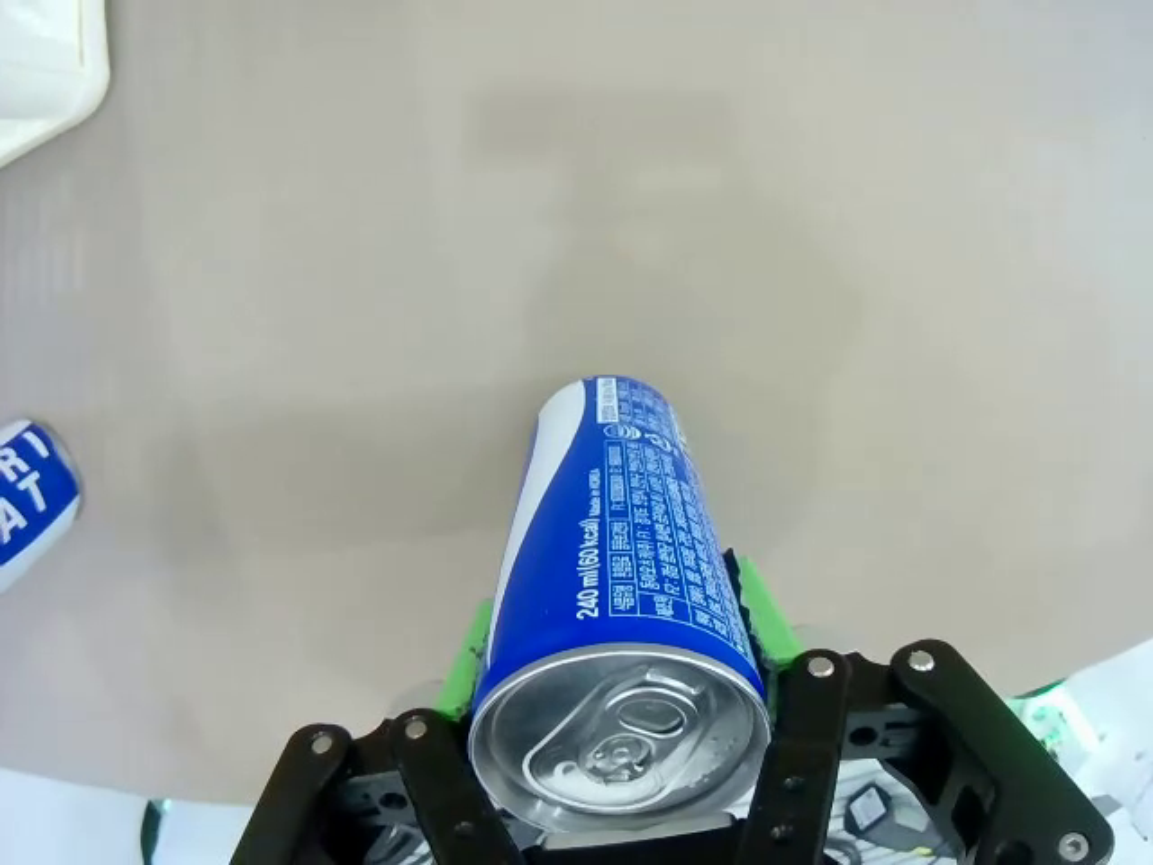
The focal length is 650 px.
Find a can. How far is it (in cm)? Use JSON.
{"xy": [622, 710], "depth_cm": 10.2}
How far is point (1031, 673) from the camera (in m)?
0.295
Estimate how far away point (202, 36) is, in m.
0.155
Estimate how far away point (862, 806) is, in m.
0.514
